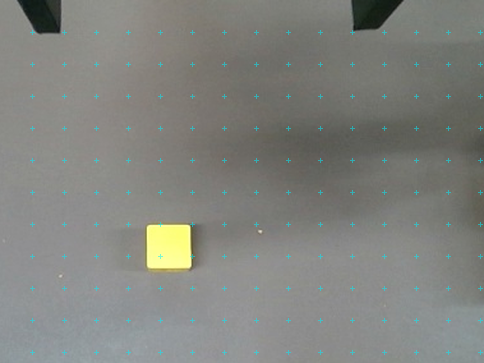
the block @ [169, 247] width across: 0.05 m
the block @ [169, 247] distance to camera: 0.56 m
